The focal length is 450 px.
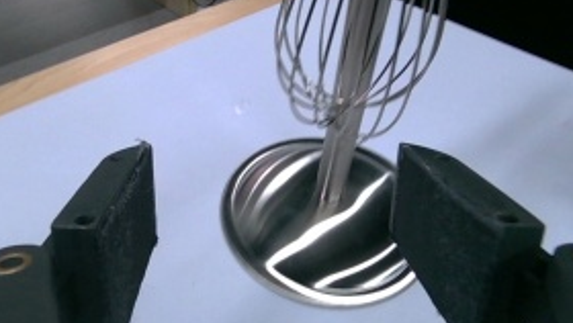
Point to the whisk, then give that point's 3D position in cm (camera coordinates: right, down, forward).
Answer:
(353, 19), at (3.1, -6.7, 21.4)

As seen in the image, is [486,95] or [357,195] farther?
[486,95]

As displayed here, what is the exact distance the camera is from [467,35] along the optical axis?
1.667 feet

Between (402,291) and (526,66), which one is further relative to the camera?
(526,66)

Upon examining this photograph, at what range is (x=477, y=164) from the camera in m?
0.367

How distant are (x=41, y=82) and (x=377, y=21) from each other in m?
0.364

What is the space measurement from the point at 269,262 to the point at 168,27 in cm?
34.8

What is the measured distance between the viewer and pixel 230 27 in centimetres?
49.2

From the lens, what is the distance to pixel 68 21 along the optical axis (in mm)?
1674

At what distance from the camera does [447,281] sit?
0.284ft

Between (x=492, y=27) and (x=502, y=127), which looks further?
(x=492, y=27)

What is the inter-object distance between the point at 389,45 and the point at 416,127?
13.4 cm

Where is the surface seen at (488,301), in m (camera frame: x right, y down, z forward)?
(0.032, 0.023, 0.077)

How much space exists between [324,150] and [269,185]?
6.6 centimetres

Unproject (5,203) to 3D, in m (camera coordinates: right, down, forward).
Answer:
(-0.204, 0.031, 0.299)

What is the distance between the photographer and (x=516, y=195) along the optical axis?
1.139 feet

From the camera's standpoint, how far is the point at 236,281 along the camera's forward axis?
0.908 feet

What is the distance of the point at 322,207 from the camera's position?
30.9cm
